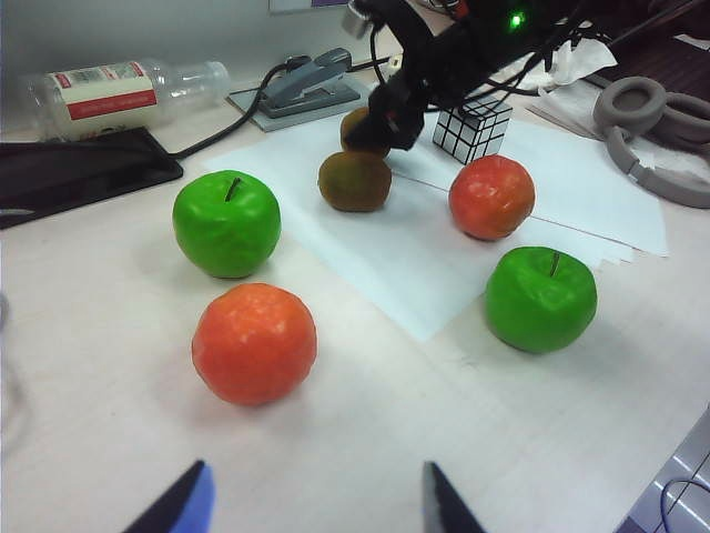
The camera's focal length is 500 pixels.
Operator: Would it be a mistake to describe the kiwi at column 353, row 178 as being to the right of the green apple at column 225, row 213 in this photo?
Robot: no
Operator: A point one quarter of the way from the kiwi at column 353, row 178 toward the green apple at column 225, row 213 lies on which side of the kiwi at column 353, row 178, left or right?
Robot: left
